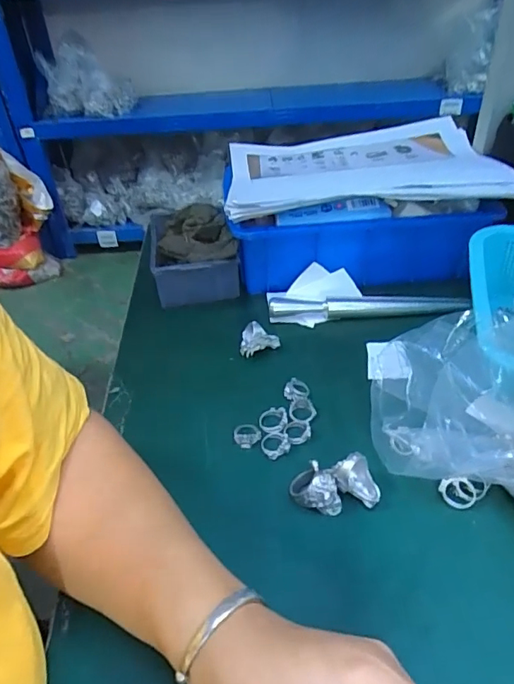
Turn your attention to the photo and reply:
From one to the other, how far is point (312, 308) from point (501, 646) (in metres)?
0.32

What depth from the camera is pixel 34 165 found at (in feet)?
7.57

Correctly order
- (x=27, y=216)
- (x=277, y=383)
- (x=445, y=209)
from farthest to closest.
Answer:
(x=27, y=216) > (x=445, y=209) > (x=277, y=383)

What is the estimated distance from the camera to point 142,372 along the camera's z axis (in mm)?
464

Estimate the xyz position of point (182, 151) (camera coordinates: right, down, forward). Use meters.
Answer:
(-0.369, -0.946, 2.399)

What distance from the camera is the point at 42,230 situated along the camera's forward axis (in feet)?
7.58

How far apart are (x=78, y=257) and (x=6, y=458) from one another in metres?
2.37

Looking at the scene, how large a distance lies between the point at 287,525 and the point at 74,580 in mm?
144

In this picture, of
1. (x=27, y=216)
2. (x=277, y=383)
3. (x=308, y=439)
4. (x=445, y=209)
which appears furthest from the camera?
(x=27, y=216)

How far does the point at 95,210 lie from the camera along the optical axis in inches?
94.74

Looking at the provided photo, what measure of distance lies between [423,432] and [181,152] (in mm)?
2337

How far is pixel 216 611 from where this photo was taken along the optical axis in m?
0.22

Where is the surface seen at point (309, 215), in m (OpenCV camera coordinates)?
(0.055, -0.132, 0.506)

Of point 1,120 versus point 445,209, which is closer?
point 445,209

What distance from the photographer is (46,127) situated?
2.46 metres

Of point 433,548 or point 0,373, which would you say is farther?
point 433,548

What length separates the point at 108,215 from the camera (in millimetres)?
2416

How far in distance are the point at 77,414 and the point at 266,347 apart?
0.22 m

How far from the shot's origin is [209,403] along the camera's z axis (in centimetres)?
42.6

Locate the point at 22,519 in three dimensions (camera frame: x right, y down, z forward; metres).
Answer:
(-0.118, 0.089, 0.244)

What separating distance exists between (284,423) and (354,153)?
38.4 cm

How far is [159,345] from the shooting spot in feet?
1.64

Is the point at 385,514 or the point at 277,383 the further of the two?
the point at 277,383
